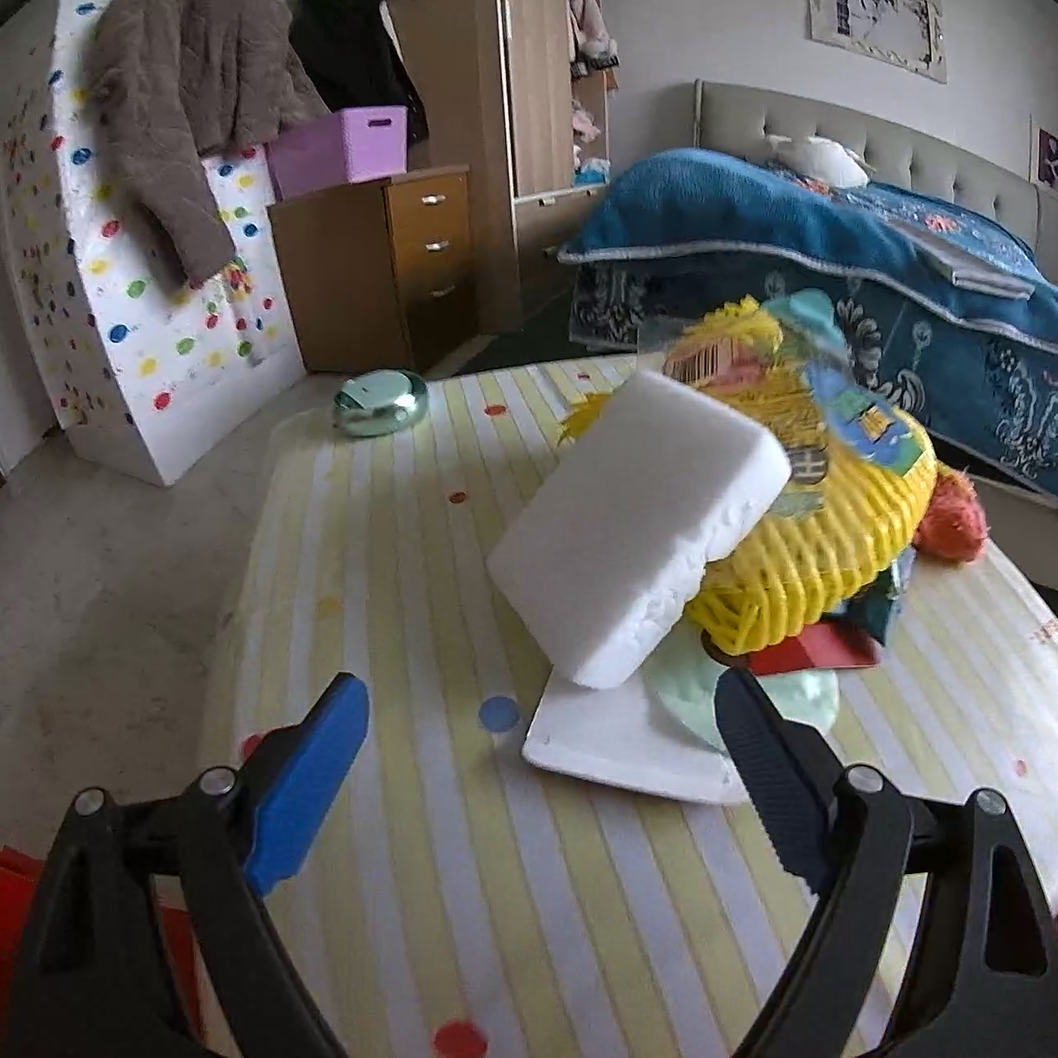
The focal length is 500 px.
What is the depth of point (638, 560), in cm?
15.3
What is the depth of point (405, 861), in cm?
13.3
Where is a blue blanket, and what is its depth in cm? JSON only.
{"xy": [679, 203], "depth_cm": 39.6}
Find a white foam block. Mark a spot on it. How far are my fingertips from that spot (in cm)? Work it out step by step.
Where the fingertips would meet: at (539, 680), depth ≈ 13.1 cm
White foam block: at (657, 494), depth ≈ 15.5 cm
Forward = object depth − fingertip depth = 15.5 − 13.1 = 2.4 cm
Right of the fingertips ≈ 3.7 cm
Down from the fingertips ≈ -5.2 cm
Straight-line distance = √(forward² + right² + down²) = √(2.4² + 3.7² + (-5.2)²) = 6.8 cm
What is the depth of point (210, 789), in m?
0.06
